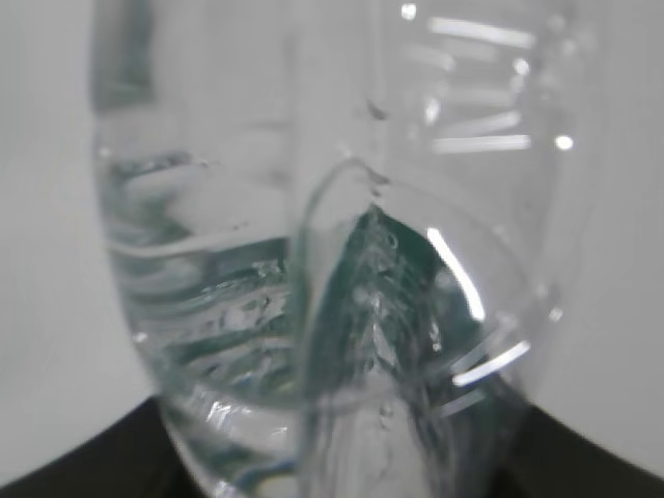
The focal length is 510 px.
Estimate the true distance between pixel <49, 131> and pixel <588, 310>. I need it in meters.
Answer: 0.326
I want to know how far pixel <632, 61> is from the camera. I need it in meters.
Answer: 0.304
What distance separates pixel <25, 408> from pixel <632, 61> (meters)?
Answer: 0.390
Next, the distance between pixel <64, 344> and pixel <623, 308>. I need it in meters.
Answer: 0.328
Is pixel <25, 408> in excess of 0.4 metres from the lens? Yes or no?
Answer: No
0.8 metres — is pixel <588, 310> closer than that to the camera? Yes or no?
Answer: Yes
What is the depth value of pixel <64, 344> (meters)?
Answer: 0.300
